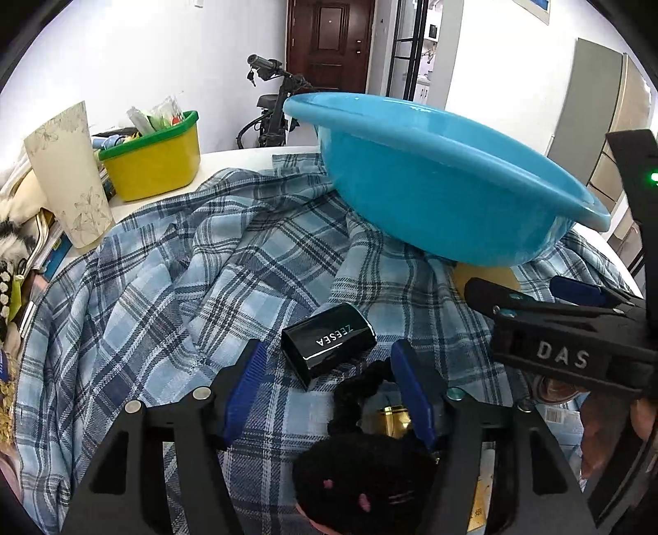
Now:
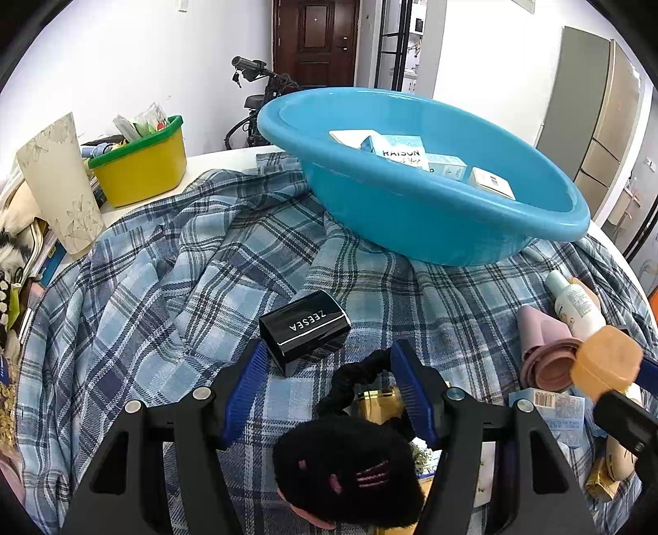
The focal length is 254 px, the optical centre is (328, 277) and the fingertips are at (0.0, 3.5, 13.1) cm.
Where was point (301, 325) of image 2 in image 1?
[328, 340]
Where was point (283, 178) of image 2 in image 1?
[301, 180]
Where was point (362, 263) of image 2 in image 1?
[385, 273]
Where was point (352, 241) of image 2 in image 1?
[375, 247]
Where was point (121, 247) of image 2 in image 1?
[130, 244]
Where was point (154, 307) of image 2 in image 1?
[167, 312]
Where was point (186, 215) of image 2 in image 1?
[200, 214]
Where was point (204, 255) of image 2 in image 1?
[219, 258]
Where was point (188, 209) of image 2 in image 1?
[203, 208]
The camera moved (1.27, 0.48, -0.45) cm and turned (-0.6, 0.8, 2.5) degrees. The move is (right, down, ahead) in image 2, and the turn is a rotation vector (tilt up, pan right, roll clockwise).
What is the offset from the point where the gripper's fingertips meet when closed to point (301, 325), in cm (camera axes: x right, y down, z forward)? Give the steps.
Same point in image 1: (328, 340)
Lens distortion: small
With the camera's turn undone = (328, 340) rotated by (0.6, -0.8, -2.5) degrees = (327, 337)
Disparity in x = 327 - 301 = 26 px
Pixels from centre = 327 - 328 = -1 px
Depth = (focal length * move right - pixels from centre * move ahead) / disparity = (254 * 1.27 - (-1) * (-0.45)) / 26 = (322.58 - 0.45) / 26 = 322.13 / 26 = 12.4 cm
Right of the camera = (x - centre x) * depth / focal length = (301 - 328) * 12.4 / 254 = -1.3 cm
Down from the camera = (y - centre y) * depth / focal length = (325 - 277) * 12.4 / 254 = 2.3 cm
Offset = (right, down, depth) - fingertips = (-1.3, 2.3, 12.4) - (0.0, 3.5, 13.1) = (-1.3, -1.2, -0.7) cm
Between the fingers? maybe
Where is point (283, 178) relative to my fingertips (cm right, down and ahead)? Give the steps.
Same point in image 1: (301, 180)
Lens distortion: too large to triangulate
Depth: about 27.5 cm
Right of the camera: about -5.3 cm
Down from the camera: about -11.6 cm
Offset = (right, down, depth) - fingertips = (-5.3, -11.6, 27.5) - (0.0, 3.5, 13.1) = (-5.3, -15.1, 14.4) cm
Between the fingers? no
